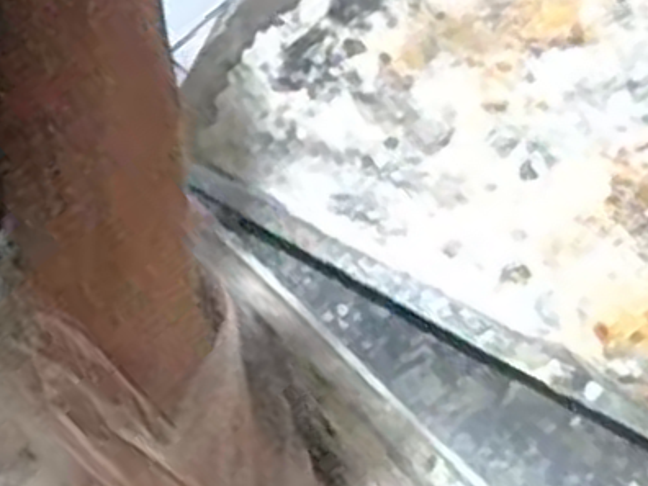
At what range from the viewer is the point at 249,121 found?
557 millimetres

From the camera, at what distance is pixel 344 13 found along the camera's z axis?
585 mm

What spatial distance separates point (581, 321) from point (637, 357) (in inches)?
1.12

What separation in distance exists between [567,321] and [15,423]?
240mm

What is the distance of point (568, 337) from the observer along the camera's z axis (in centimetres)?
50.6

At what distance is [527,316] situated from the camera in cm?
51.0

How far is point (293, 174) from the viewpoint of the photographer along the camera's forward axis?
550mm

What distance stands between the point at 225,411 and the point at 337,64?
282 mm

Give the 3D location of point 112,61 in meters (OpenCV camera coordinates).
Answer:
(-0.058, -0.050, 0.324)

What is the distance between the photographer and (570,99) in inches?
22.39

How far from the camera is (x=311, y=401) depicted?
0.379 m

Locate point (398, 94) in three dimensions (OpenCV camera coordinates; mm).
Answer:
(37, -73, 572)

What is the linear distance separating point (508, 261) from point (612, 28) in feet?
0.477

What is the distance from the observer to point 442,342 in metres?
0.517

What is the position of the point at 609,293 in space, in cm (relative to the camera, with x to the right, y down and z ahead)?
(12.8, 2.3, 51.7)

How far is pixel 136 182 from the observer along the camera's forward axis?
330 millimetres
